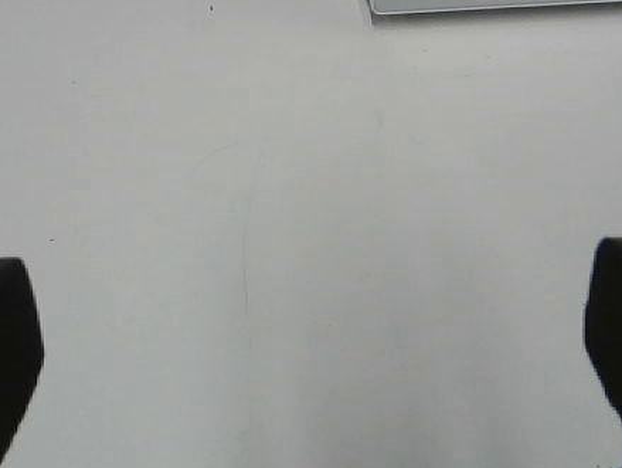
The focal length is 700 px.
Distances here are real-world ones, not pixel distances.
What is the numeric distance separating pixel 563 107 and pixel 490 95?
4.9 centimetres

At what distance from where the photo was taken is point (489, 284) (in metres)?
0.401

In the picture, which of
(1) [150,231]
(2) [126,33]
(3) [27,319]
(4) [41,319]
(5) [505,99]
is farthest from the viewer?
(2) [126,33]

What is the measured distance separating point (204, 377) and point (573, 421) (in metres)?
0.187

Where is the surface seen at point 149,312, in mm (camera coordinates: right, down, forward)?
(-90, 43, 395)

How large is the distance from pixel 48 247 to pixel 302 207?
6.01 inches

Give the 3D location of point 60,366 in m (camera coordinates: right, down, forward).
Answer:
(-0.132, 0.069, 0.380)

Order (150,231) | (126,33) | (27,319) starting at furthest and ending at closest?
(126,33) > (150,231) > (27,319)

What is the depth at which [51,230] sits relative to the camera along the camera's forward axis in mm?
427

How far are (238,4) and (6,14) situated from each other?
18.1 cm

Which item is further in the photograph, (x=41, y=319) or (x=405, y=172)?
(x=405, y=172)

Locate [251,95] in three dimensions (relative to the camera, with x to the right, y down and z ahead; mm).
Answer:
(-42, -97, 487)

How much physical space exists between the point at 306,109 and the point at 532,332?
20.7 cm

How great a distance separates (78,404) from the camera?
368 mm

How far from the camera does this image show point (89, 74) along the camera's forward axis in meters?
0.501

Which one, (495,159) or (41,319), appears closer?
(41,319)

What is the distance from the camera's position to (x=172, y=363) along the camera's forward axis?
1.244 feet

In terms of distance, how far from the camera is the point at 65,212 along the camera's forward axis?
43.5 centimetres

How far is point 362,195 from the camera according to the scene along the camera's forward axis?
0.437 m

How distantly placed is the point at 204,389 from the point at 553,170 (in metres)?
0.252

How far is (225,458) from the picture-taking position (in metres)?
0.353

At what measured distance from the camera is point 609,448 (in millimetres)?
352

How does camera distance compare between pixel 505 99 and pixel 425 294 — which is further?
pixel 505 99
